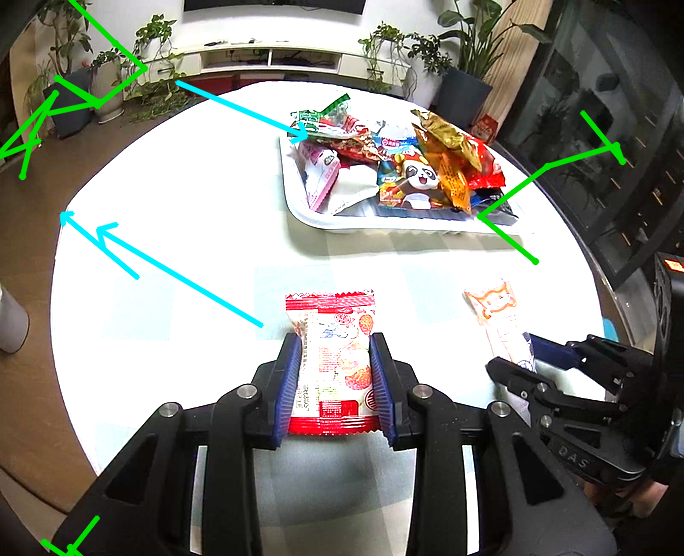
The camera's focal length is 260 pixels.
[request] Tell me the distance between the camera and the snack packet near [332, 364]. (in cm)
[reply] 10.8
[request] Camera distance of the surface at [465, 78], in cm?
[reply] 146.6
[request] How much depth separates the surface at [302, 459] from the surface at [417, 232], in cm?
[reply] 11.1
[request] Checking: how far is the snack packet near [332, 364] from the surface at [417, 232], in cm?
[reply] 15.3
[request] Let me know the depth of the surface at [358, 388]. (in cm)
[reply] 10.2
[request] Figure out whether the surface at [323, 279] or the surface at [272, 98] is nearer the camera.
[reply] surface at [323, 279]
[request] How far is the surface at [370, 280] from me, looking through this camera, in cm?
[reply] 18.4
